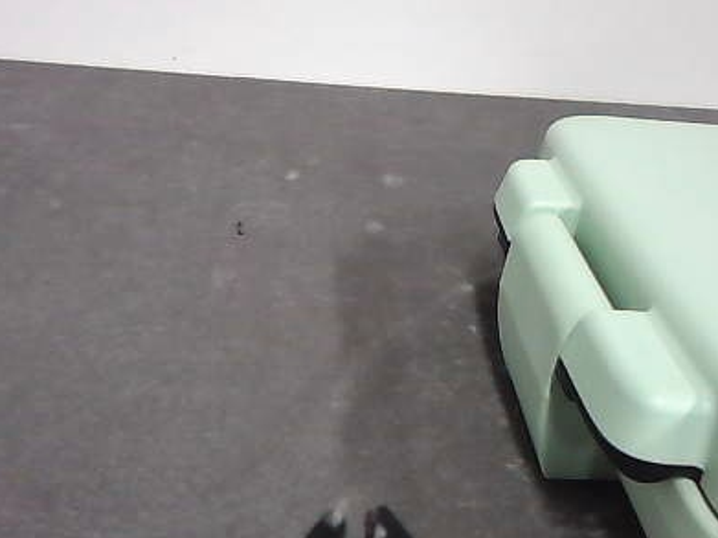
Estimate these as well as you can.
### Of point column 717, row 197 and point column 291, row 151, which lies nearer to the camera?
point column 717, row 197

### Of point column 693, row 224 and point column 439, row 44, which lies nearer to the camera?
point column 693, row 224

### Of point column 133, row 11 and point column 663, row 401, which lies nearer to the camera?
point column 663, row 401

### Point column 103, row 520 is less than 20 inches from camera, true? Reply YES or NO.
YES

### Find the real distance, not the image one, between point column 717, row 197 and point column 133, row 11.
19.7 inches

